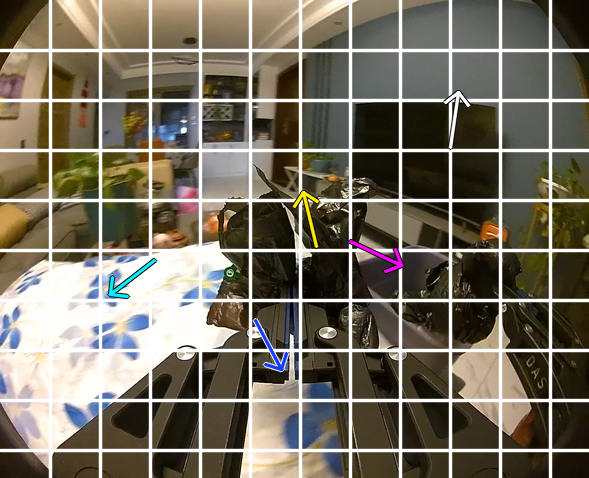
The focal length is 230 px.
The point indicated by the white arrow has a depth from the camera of 1.1 m.
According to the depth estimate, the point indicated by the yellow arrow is 3.2 m from the camera.
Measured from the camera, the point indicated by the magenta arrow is 0.4 m away.
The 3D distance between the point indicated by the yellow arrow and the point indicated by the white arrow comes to 2.5 m.
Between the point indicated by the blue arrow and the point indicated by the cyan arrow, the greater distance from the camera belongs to the point indicated by the cyan arrow.
